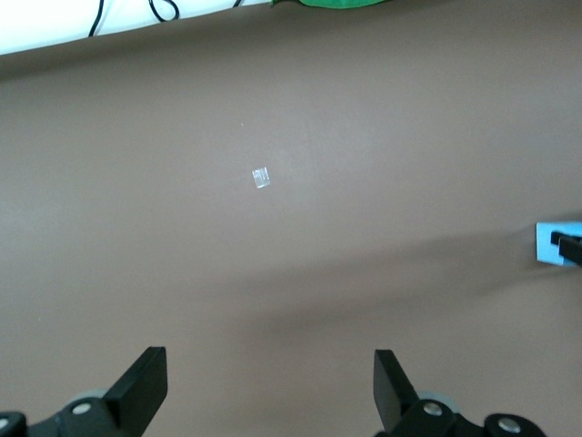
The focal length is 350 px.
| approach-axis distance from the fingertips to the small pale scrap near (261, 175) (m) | 0.432 |
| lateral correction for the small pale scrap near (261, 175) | left |
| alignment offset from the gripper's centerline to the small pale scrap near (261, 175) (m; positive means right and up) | [-0.044, 0.103] |
